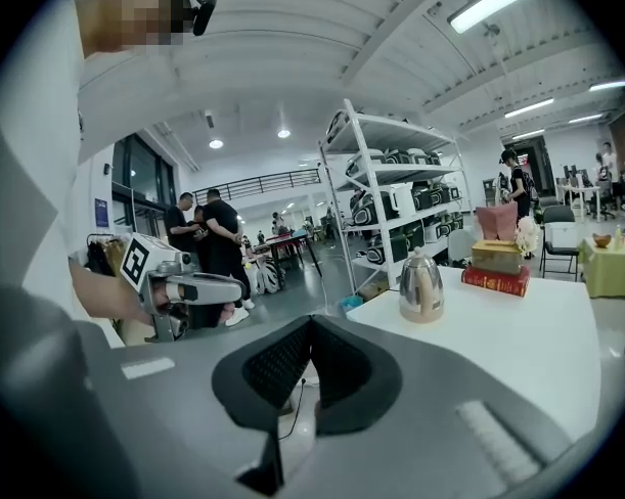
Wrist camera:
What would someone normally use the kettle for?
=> Boiling water
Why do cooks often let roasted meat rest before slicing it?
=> Resting helps the meat hold on to its juices, so it stays moist when sliced.
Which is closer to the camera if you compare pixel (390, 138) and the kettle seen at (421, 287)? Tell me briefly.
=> Should be the kettle seen at (421, 287).
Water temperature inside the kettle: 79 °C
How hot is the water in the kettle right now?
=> The water in the kettle is at 79 °C.
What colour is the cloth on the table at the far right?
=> Yellow-green
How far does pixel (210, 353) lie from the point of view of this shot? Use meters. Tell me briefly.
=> Roughly 1.14 metres.
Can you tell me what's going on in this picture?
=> A gripper's dark jaws point into a busy, open workshop-like room with a white table holding a kettle and other items, a tall storage rack, and several people standing in the background.
